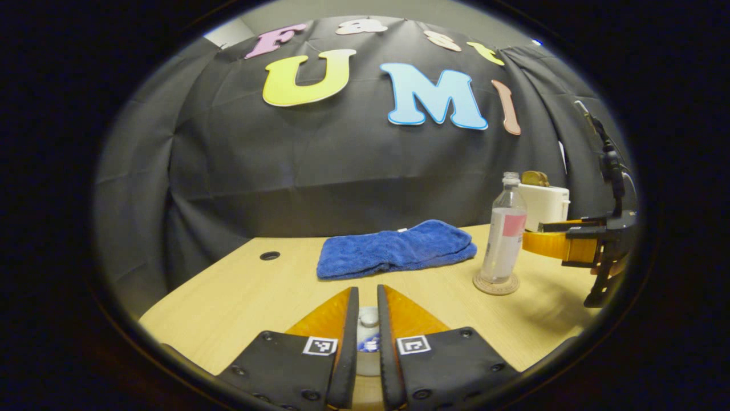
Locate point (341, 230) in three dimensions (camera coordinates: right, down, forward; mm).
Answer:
(-78, 71, 590)

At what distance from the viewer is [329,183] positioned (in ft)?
1.779

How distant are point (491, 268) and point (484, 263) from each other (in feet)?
0.078

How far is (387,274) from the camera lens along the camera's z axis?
351 millimetres

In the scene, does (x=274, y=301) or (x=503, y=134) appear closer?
(x=274, y=301)

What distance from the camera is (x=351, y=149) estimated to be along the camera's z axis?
1.729 ft

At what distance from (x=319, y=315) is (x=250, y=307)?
0.775 ft

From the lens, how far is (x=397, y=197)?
0.571 meters

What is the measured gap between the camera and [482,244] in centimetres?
43.8

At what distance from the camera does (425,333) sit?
7.0 centimetres

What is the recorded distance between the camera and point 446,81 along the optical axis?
1.561 ft

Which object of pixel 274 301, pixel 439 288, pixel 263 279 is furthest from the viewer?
pixel 263 279

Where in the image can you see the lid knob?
(368, 315)

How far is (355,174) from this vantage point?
54.3cm

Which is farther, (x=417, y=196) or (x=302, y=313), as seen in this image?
(x=417, y=196)

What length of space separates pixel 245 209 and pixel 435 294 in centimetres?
61.8

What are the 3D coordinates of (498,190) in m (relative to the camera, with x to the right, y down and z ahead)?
(0.515, -0.091, 0.573)

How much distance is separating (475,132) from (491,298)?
2.001 ft
